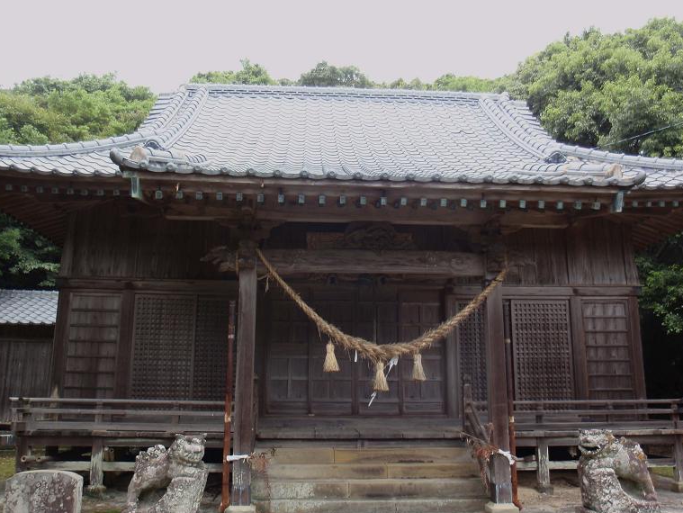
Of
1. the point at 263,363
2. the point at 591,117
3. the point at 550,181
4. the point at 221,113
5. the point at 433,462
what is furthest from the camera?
the point at 591,117

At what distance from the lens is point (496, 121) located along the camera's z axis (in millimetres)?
11928

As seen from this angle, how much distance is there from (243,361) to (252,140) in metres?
4.62

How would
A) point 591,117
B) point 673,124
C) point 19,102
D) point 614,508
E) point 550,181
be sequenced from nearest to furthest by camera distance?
point 614,508 → point 550,181 → point 673,124 → point 591,117 → point 19,102

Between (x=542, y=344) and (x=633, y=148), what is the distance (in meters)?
8.87

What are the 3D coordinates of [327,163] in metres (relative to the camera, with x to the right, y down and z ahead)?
(-0.20, -1.34, 8.06)

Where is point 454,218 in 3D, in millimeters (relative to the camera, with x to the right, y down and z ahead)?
(1449, -489, 7145)

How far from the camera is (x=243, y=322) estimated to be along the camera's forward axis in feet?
22.3

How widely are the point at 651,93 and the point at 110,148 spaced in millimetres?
13862

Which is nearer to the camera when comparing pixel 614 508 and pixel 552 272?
pixel 614 508

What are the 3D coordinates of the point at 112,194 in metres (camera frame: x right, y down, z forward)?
(-3.04, -0.82, 7.57)

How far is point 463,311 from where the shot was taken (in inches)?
275

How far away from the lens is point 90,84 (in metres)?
31.8

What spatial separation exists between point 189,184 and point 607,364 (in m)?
7.18

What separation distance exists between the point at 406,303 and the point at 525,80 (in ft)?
53.9

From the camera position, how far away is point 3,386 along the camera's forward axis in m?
13.9

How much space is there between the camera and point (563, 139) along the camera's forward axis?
1828 cm

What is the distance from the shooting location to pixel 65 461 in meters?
8.14

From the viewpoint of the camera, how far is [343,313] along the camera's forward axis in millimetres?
9577

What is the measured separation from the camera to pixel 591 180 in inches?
248

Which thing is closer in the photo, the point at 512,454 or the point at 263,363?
the point at 512,454

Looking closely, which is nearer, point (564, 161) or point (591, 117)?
point (564, 161)

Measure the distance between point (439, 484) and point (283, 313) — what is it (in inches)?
149
